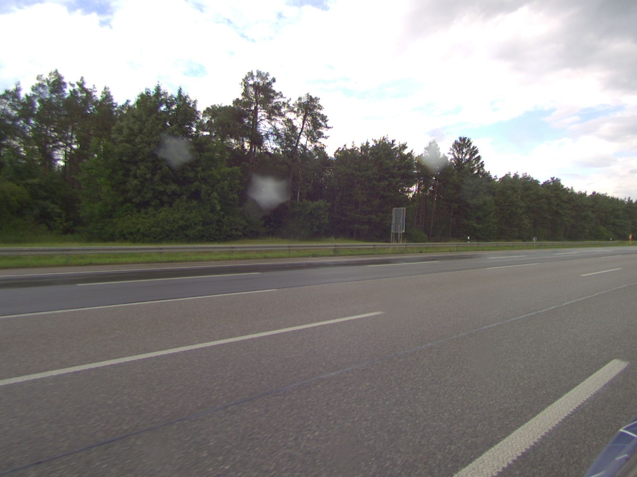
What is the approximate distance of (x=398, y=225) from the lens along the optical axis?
112 feet

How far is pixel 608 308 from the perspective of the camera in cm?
817

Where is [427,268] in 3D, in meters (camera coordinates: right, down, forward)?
(4.68, 1.23, 17.10)

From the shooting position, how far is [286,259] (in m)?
21.5

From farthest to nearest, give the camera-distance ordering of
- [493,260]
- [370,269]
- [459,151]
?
[459,151] > [493,260] > [370,269]

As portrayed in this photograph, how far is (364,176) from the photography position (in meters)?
47.5

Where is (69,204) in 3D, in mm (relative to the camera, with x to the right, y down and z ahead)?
(-22077, -2897, 34979)

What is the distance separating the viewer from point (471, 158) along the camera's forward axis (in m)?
65.7

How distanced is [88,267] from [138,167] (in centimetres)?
1739

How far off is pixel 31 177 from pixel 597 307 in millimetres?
35790

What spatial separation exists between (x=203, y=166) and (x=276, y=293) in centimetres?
2559

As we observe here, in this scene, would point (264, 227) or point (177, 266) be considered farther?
point (264, 227)

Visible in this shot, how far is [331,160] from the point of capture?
58.0 meters

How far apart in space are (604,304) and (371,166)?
39.8 m

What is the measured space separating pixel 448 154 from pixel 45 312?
6529 cm

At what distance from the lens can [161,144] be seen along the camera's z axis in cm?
3113

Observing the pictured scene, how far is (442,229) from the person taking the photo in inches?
2491

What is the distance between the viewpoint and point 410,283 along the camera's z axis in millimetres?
11876

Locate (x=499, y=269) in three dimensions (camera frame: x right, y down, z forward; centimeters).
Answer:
(781, 128, 1723)

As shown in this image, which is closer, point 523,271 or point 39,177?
point 523,271

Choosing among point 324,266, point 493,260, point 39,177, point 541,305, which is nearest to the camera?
point 541,305

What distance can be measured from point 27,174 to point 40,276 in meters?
22.4
